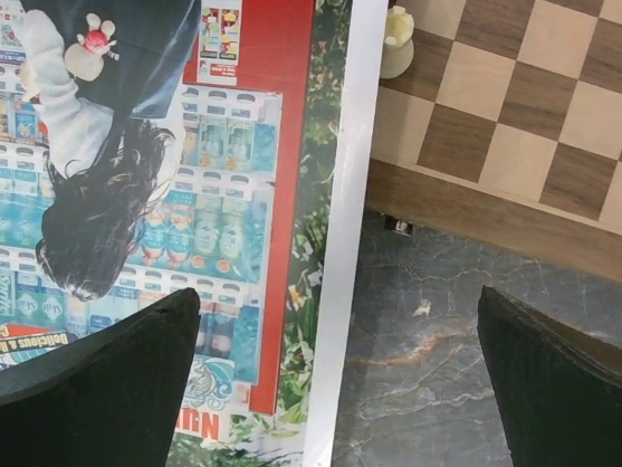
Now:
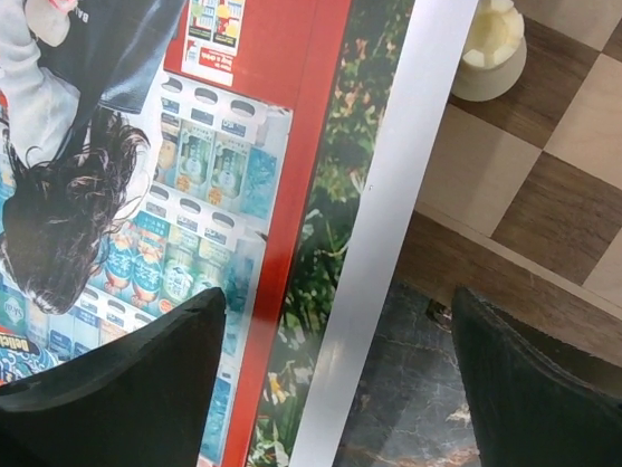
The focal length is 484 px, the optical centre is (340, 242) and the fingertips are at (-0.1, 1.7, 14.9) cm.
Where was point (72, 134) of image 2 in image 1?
[107, 144]
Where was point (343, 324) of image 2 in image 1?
[339, 228]
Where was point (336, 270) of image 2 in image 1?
[328, 192]
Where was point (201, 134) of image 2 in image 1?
[216, 122]
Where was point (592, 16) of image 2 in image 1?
[444, 21]
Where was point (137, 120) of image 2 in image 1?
[164, 122]
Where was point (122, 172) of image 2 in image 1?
[153, 164]
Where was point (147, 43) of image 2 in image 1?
[168, 67]
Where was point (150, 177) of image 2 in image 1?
[177, 162]
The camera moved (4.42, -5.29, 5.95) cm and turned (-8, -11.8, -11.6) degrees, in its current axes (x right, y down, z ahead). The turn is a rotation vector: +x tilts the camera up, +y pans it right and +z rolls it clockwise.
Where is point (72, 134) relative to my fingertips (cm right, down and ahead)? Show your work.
Match in image 1: (107, 144)
Lens distortion: small
Without the rotation = (107, 144) rotated by (8, 11.8, 11.6) degrees = (242, 46)
Shift in x = 242 − 72 = 170 px
Pixels from centre = 242 − 340 = -98 px
Depth = (focal length × move right − pixels from centre × move ahead) / shift = (484 × 4.42 − (-98) × 5.95) / 170 = (2139.28 − (-583.1)) / 170 = 2722.38 / 170 = 16.0 cm
Right of the camera = (x − centre x) × depth / focal length = (72 − 340) × 16.0 / 484 = -8.9 cm
Down from the camera = (y − centre y) × depth / focal length = (134 − 242) × 16.0 / 484 = -3.6 cm
Offset = (right, down, depth) − fingertips = (-8.9, -3.6, 16.0) − (-0.1, 1.7, 14.9) = (-8.8, -5.3, 1.1) cm
Would closing now pinch that exact spot? no
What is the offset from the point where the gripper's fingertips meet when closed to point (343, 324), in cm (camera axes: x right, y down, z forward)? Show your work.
Match in image 1: (339, 228)
Lens distortion: small
Without the rotation = (339, 228) rotated by (8, 11.8, 11.6) degrees = (450, 169)
Shift in y = 169 − 324 = -155 px
Pixels from centre = 169 − 242 = -73 px
Depth = (focal length × move down − pixels from centre × move ahead) / shift = (484 × (-5.29) − (-73) × 5.95) / (-155) = (-2560.36 − (-434.35)) / (-155) = -2126.01 / (-155) = 13.7 cm
Right of the camera = (x − centre x) × depth / focal length = (343 − 340) × 13.7 / 484 = 0.1 cm
Down from the camera = (y − centre y) × depth / focal length = (324 − 242) × 13.7 / 484 = 2.3 cm
Offset = (right, down, depth) − fingertips = (0.1, 2.3, 13.7) − (-0.1, 1.7, 14.9) = (0.2, 0.6, -1.2) cm
Would closing now pinch that exact spot? yes
